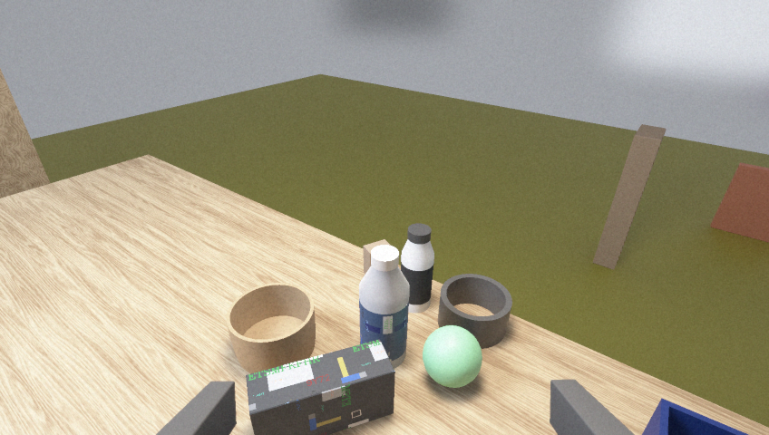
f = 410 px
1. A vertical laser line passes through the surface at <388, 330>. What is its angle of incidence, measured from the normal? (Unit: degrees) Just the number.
90
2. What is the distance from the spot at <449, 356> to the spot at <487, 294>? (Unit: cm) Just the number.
15.9
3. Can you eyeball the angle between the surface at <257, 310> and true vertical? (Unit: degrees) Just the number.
3
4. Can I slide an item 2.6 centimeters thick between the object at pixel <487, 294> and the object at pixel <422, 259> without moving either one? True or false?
false
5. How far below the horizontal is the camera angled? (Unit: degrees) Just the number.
30
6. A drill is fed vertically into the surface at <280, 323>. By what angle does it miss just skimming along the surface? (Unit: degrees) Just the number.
90
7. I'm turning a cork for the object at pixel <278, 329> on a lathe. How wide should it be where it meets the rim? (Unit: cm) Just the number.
9.3
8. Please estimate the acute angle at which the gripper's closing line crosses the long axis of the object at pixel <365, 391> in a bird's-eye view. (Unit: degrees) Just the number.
21
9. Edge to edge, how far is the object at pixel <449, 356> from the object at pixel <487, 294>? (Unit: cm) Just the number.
1.7
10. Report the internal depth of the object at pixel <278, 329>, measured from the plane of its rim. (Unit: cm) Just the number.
5.2
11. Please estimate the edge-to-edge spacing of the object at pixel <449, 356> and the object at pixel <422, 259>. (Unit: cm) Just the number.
7.5
